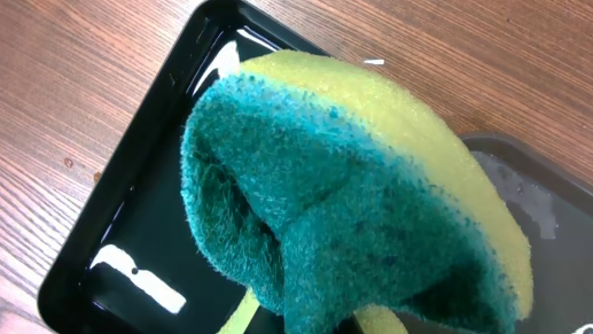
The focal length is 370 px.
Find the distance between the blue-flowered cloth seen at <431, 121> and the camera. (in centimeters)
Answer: There isn't a blue-flowered cloth in this view.
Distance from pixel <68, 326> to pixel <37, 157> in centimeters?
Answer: That's roughly 13.6 cm.
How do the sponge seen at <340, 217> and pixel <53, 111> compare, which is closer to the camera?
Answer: The sponge seen at <340, 217> sits closer.
